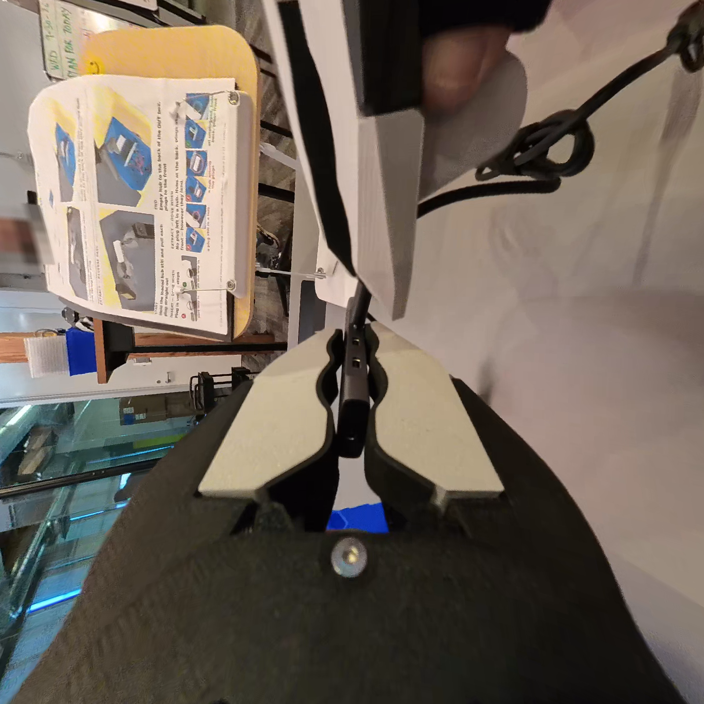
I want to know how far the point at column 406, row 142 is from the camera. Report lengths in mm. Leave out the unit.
69
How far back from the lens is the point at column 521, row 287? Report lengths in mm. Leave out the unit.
240
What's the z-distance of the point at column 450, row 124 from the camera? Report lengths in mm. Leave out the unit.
81
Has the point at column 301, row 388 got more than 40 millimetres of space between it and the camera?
yes
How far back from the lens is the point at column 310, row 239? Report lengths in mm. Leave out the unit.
576
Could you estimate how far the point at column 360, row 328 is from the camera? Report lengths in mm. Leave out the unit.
127
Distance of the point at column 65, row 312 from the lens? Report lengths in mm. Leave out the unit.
1361
